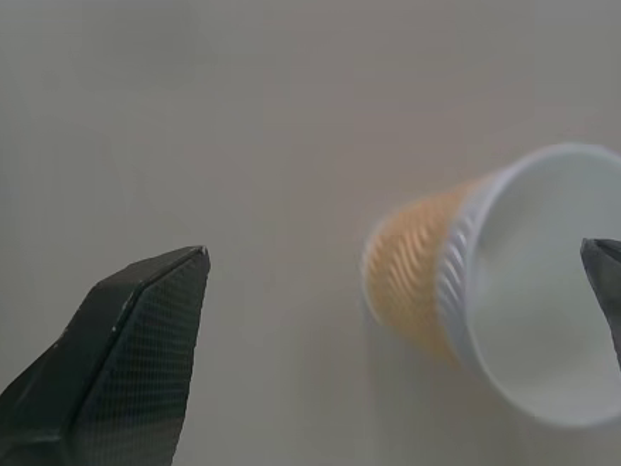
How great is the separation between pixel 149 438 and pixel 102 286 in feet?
0.069

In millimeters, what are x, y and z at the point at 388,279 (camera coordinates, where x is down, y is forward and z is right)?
(16, 191, 27)

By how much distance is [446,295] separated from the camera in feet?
0.463

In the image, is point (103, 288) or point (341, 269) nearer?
point (103, 288)

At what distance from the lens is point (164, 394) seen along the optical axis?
0.269 ft

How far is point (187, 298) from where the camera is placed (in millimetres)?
93

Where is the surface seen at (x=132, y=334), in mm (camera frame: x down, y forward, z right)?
(13, 71, -22)

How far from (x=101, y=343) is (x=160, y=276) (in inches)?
0.68

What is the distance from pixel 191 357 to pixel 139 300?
0.024 meters

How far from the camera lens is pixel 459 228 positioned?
0.140m

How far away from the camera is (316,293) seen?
8.33 inches

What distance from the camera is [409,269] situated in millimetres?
171

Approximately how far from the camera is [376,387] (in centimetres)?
22.1

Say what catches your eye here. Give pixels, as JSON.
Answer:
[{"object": "beige table", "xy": [256, 43]}]

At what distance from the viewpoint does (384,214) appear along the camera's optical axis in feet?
0.721

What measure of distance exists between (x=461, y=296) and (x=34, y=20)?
16.1 cm
